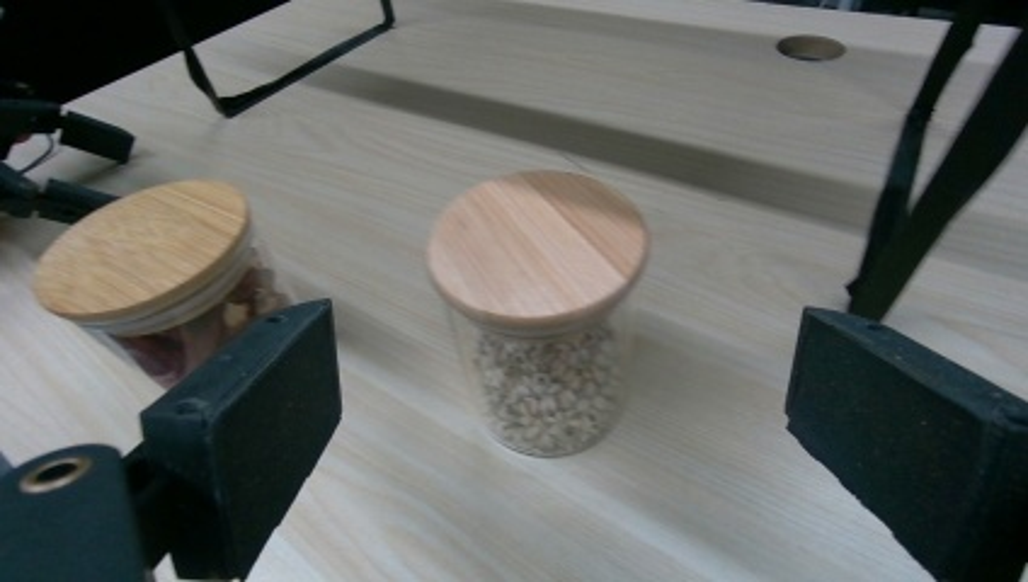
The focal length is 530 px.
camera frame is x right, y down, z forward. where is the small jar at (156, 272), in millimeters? (-110, -5, 162)
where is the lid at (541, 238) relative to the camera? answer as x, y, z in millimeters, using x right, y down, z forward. (9, -15, 157)
